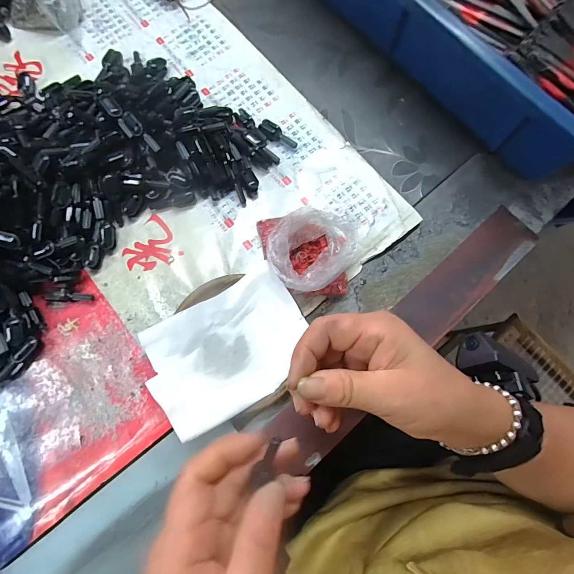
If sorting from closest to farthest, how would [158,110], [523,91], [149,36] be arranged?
[523,91], [158,110], [149,36]

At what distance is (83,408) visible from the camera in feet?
0.911

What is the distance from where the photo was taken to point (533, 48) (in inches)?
11.07

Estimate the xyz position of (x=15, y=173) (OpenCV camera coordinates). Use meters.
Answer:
(-0.226, -0.094, 0.278)

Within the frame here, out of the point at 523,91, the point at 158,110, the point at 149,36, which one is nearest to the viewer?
the point at 523,91

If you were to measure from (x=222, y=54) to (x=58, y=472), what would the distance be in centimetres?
42.7

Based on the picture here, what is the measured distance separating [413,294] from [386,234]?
0.061 m

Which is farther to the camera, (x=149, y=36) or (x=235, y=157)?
(x=149, y=36)

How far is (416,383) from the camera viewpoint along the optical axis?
19.3 cm

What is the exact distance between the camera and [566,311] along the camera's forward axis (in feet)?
3.231

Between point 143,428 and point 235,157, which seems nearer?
point 143,428

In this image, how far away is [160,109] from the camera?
0.312m

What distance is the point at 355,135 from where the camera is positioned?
1.132 feet

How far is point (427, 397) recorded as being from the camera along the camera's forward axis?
7.53 inches

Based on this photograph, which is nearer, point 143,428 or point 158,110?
point 143,428

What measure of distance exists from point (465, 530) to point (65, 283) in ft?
1.283

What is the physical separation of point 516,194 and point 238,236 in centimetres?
27.4

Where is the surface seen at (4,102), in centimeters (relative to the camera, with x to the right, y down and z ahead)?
(-27.7, -18.1, 32.9)

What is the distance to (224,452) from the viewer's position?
18.4 centimetres

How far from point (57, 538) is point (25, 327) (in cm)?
16.3

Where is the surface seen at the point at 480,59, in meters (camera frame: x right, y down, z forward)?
(0.162, -0.191, 0.282)

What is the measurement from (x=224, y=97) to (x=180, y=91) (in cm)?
5.1

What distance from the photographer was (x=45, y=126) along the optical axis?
0.993 ft
